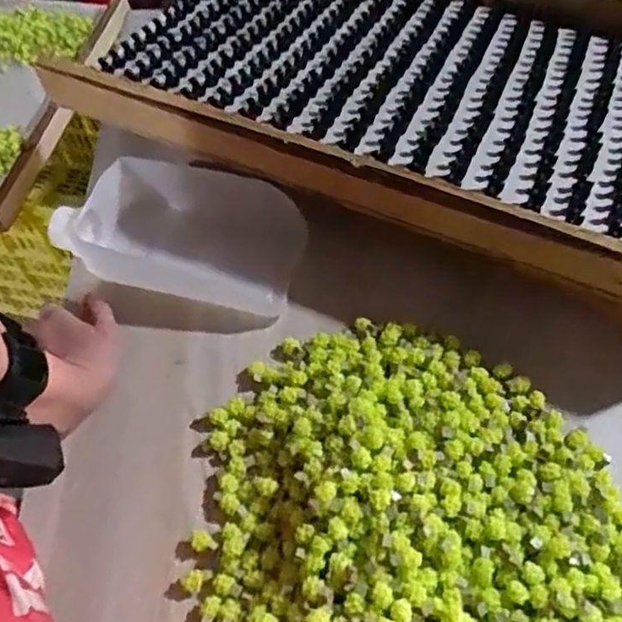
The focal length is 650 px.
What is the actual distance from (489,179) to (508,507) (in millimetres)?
262

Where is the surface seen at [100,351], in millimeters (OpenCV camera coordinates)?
(-154, 30, 483)

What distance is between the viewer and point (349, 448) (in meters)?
0.434

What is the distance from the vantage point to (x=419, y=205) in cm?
49.4

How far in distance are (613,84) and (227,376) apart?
0.484m

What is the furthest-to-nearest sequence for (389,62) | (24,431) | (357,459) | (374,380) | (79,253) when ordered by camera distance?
(389,62), (79,253), (374,380), (357,459), (24,431)

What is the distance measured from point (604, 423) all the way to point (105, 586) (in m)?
0.370

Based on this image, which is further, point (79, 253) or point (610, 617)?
point (79, 253)

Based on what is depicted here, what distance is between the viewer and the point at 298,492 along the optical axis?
1.418ft

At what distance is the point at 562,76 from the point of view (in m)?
0.658

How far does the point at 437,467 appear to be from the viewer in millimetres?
439

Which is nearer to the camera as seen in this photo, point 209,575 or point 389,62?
point 209,575

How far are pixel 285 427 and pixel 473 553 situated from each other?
0.151m

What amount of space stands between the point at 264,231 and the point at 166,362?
13.8 cm

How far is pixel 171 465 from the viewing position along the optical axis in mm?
479

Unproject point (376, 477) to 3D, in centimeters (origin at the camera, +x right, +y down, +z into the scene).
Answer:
(4.3, 10.8, 41.9)

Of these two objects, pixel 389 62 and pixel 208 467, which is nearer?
pixel 208 467

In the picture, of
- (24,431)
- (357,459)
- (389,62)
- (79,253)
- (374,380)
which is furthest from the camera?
(389,62)

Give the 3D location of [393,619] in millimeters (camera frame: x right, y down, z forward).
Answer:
(47, 176, 370)

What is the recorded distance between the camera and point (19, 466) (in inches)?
14.83

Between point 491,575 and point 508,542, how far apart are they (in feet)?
0.076

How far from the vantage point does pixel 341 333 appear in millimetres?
518

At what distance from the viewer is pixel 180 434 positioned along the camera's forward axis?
0.488 m
